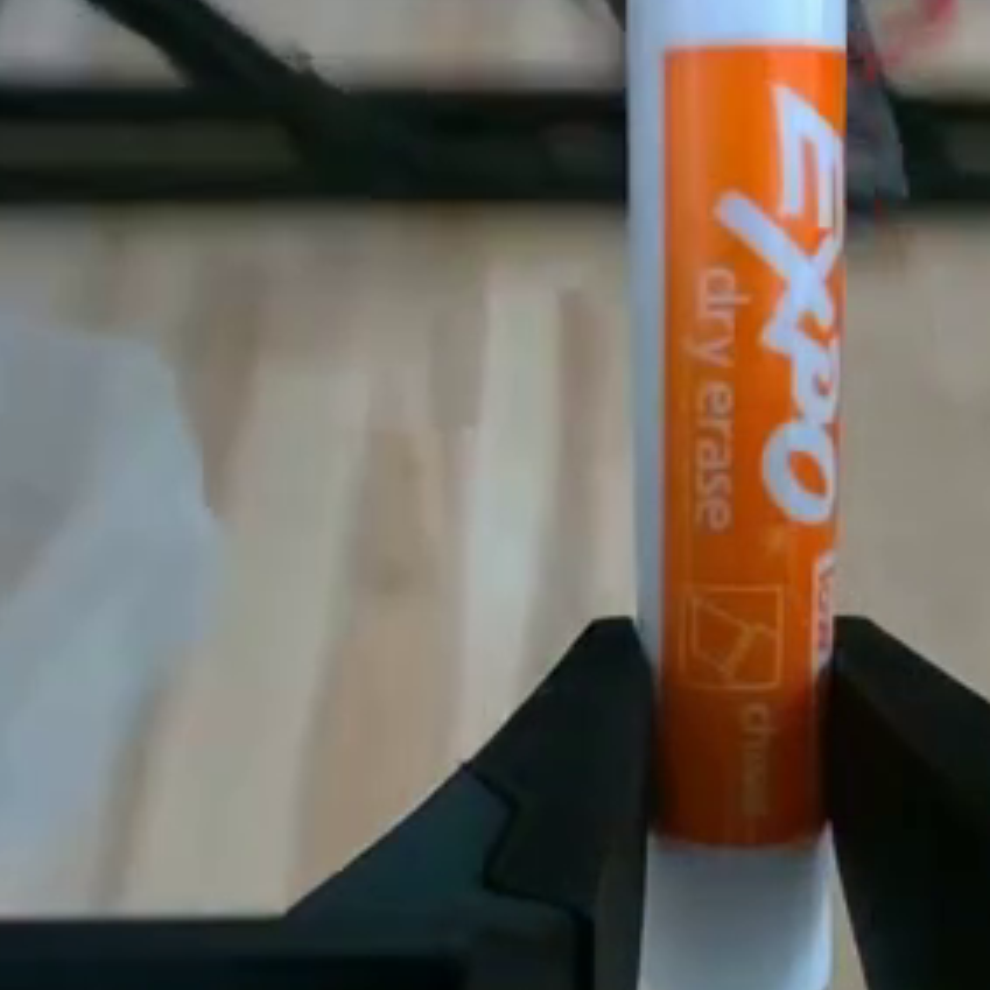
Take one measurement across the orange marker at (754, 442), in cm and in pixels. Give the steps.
Actual size ≈ 1.6 cm
Edge pixels: (638, 442), (837, 442)
Apparent size = 837 − 638 = 199 px
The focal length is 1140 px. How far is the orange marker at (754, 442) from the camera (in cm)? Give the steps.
Distance from the camera = focal length × actual size / apparent size = 1140 × 1.6 / 199 = 9.2 cm
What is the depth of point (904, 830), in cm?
7.9
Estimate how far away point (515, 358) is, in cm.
43.8
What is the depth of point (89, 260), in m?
0.466
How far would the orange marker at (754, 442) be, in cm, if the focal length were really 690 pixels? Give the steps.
Distance from the camera = focal length × actual size / apparent size = 690 × 1.6 / 199 = 5.5 cm
